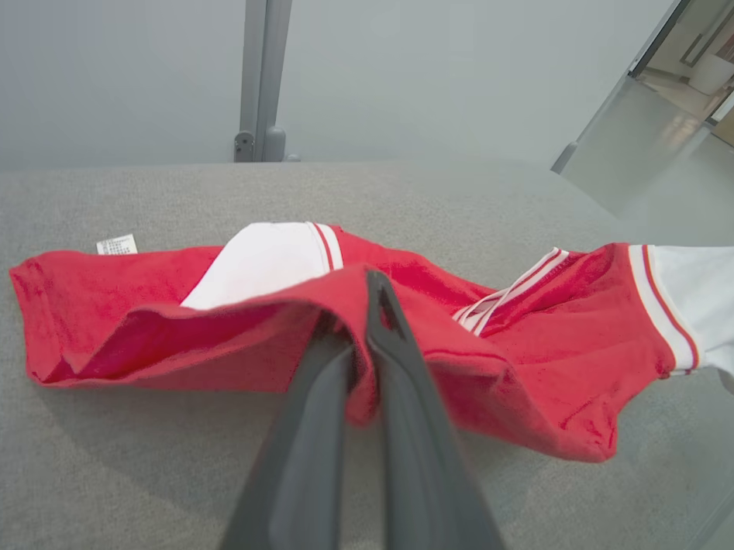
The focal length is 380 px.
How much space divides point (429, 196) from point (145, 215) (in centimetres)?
30.6

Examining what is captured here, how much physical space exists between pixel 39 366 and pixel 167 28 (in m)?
0.526

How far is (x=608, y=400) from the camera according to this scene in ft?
0.703

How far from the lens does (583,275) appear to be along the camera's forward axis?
0.891 ft

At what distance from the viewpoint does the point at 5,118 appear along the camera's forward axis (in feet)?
1.635

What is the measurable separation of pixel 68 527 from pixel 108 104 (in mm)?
601

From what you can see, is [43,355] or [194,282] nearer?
[43,355]

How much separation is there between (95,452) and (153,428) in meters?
0.029

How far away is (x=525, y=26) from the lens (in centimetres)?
78.2

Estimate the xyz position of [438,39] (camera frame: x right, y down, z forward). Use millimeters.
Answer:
(139, -460, 723)

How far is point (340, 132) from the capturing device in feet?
2.604

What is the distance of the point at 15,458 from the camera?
0.578ft

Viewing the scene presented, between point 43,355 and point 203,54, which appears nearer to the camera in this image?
point 43,355

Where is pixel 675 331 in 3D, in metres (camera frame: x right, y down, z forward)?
(0.190, 0.035, 0.236)

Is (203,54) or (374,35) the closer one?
(203,54)

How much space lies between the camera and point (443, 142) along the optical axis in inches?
36.84

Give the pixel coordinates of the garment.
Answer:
[63, 306]

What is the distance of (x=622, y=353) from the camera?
0.756ft
